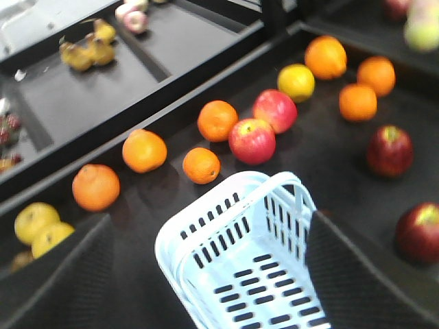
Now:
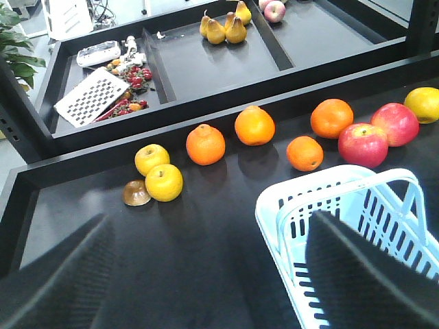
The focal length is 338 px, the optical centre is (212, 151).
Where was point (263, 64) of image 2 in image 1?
[139, 79]
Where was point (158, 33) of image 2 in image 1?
[18, 73]
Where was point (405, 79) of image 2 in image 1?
[273, 63]
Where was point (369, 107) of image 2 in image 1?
[250, 99]
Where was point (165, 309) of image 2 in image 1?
out of view
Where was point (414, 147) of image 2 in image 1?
[298, 126]
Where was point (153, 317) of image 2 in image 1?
out of view
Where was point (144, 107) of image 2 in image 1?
[17, 161]
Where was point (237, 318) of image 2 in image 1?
out of view
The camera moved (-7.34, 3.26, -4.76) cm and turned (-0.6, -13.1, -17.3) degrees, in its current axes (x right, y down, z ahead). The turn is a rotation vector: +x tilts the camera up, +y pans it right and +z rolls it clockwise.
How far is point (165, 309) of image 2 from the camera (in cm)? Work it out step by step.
In image 1: out of view, so can't triangulate
Depth by eye: about 56.9 cm
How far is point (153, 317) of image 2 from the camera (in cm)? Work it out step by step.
In image 1: out of view, so can't triangulate
Depth by eye: about 56.3 cm
